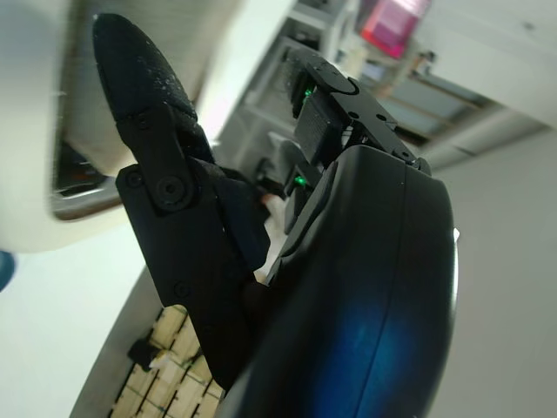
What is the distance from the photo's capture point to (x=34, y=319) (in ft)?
1.150

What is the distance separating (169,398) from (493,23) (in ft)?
16.146

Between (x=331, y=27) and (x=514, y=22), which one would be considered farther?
(x=514, y=22)

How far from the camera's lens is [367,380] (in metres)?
0.049

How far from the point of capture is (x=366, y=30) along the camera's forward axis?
4.058ft

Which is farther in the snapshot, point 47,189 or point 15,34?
point 47,189

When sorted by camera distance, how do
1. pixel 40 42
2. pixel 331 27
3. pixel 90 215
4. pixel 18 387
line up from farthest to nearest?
pixel 331 27 > pixel 18 387 > pixel 90 215 > pixel 40 42

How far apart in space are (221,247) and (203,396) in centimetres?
366.2

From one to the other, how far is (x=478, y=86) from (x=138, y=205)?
3782mm

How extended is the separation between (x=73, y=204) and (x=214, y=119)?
0.436 m

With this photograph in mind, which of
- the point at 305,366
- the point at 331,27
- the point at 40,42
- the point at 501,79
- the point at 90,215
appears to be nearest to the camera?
the point at 305,366

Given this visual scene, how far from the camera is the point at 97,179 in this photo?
13.4 centimetres

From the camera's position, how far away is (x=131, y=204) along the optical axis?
7.2cm

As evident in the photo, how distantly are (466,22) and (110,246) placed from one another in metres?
3.240

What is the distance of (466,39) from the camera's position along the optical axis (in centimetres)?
242.1

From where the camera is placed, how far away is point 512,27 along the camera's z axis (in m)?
2.105

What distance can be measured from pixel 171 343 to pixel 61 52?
3440 millimetres

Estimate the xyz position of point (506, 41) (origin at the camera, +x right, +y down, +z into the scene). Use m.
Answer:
(2.107, -1.448, 2.238)

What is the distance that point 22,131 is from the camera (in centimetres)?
8.5

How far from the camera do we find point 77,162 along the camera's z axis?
0.121 m

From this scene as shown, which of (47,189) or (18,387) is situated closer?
(47,189)

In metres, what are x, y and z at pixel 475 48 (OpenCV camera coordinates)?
(1.980, -1.494, 2.449)

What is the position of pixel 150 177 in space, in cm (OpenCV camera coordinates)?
(-3.2, -0.7, 7.0)
